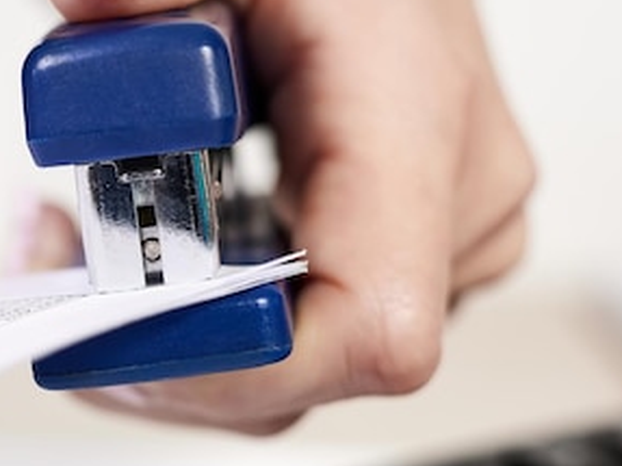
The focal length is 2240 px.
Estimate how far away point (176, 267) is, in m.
0.296
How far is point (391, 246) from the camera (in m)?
0.335
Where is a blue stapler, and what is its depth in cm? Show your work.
Position in the image: (157, 191)
Edge pixels: (126, 22), (191, 373)
Apparent span = √((191 − 126)² + (373 − 22)²) = 357 px
Actual span ≈ 4.6 cm
Distance from the camera = focal length × actual span ÷ apparent span = 2240 × 4.6 ÷ 357 = 28.9 cm
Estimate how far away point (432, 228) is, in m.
0.340
